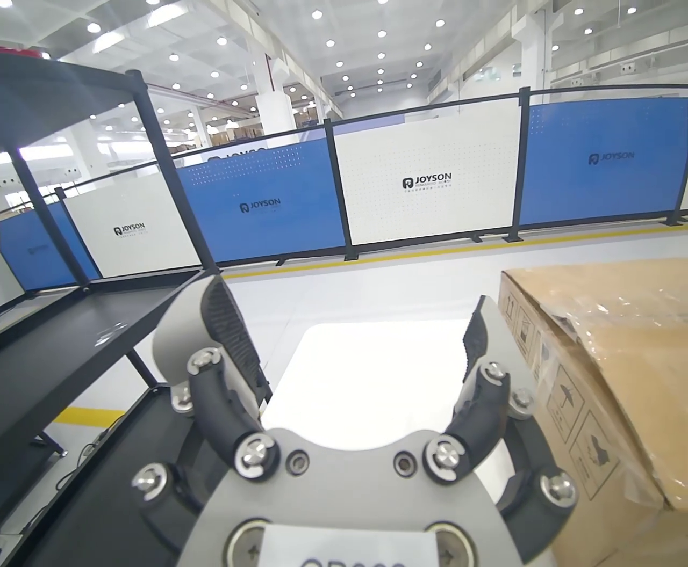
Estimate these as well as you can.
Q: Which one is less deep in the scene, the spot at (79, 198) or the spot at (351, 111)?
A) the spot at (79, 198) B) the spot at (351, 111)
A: A) the spot at (79, 198)
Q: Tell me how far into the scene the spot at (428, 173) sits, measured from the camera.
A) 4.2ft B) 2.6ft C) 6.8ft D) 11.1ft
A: C) 6.8ft
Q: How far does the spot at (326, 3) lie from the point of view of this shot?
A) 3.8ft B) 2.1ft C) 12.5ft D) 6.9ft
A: C) 12.5ft
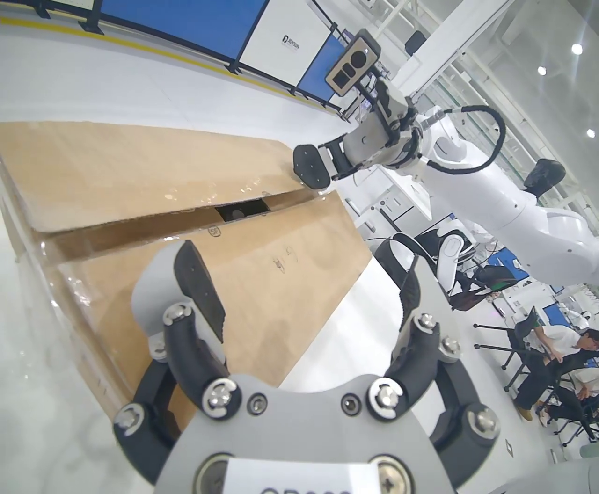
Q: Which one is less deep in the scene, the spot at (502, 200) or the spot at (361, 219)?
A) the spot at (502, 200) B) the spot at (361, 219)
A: A) the spot at (502, 200)
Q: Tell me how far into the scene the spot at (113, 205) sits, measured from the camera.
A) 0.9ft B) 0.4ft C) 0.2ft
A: B) 0.4ft
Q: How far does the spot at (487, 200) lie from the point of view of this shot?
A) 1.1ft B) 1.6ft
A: A) 1.1ft
